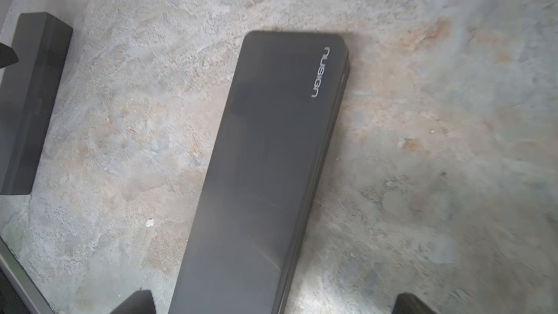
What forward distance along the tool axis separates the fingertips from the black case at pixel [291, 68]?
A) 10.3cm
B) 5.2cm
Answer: A) 10.3cm
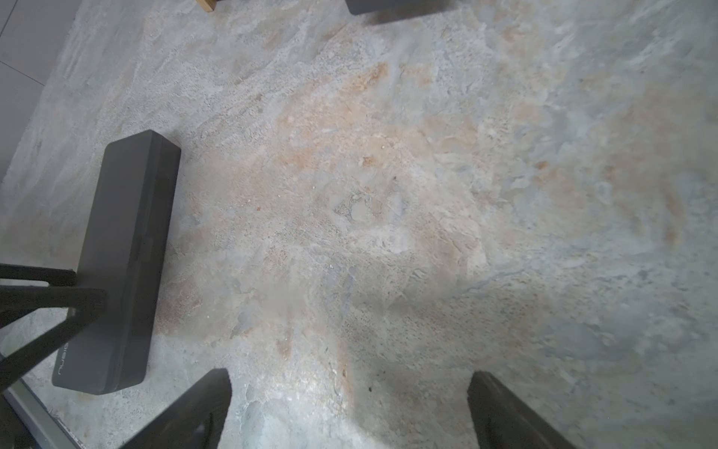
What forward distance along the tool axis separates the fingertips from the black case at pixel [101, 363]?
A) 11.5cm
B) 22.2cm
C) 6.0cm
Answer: C) 6.0cm
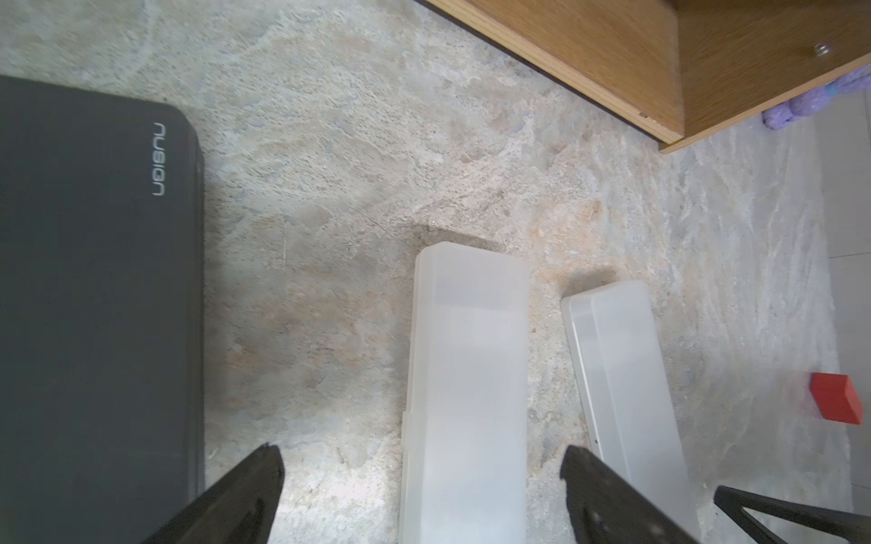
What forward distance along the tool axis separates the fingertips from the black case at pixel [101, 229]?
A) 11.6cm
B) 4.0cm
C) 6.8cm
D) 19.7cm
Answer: B) 4.0cm
